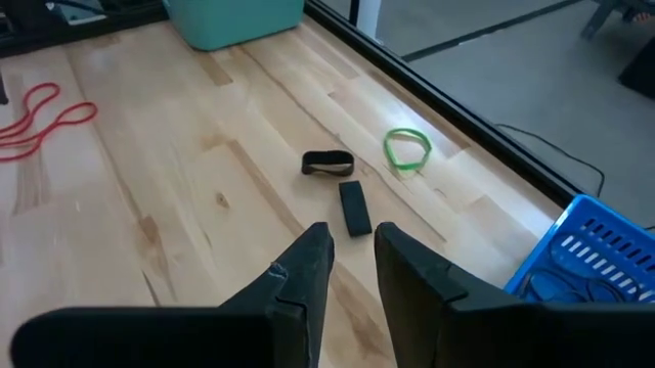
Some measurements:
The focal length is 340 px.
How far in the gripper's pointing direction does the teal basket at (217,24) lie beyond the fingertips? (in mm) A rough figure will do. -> Roughly 392mm
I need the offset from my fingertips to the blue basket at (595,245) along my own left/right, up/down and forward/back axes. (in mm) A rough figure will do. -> 216mm right, 93mm down and 145mm forward
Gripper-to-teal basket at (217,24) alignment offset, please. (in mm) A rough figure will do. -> 156mm left and 96mm up
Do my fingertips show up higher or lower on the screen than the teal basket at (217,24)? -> Lower
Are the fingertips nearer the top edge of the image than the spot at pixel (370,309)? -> Yes
